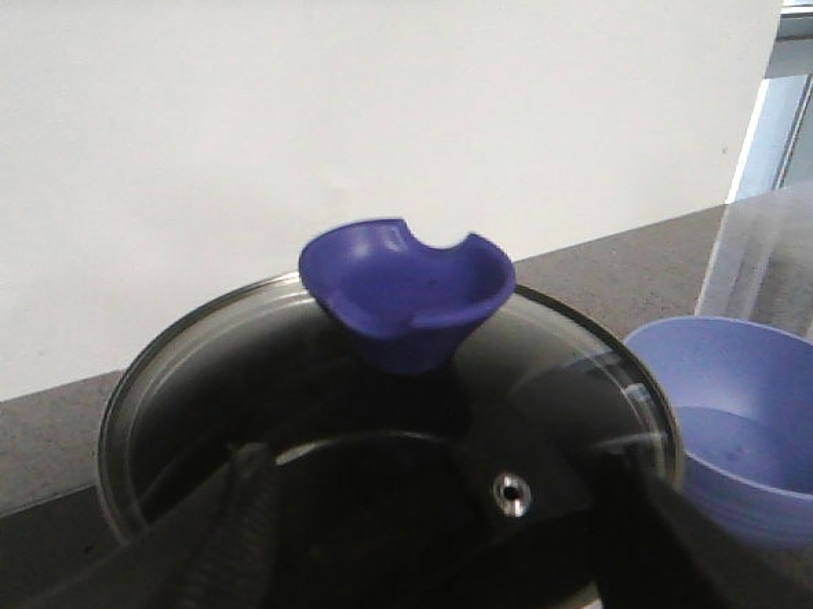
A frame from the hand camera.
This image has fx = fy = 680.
Dragging the light-blue bowl at column 779, row 418 to the right in the image: toward the centre or away from the centre? away from the centre
If this photo were cropped to just its left half, would most of the light-blue bowl at column 779, row 418 survive the crop? no
